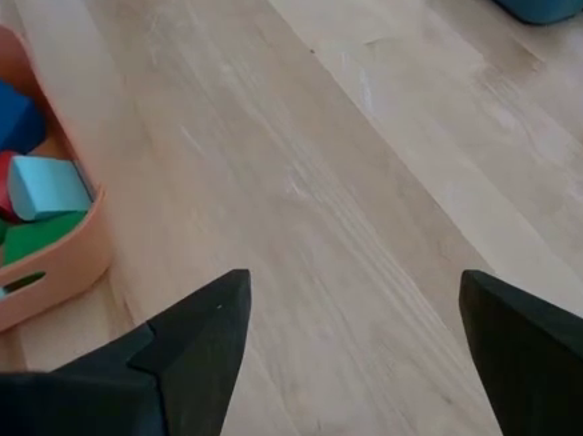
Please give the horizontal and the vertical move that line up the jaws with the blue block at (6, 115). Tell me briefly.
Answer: The move is 18.0 cm to the left and 2.1 cm up.
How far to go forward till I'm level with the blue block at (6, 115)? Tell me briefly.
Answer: Looks like 14.1 cm.
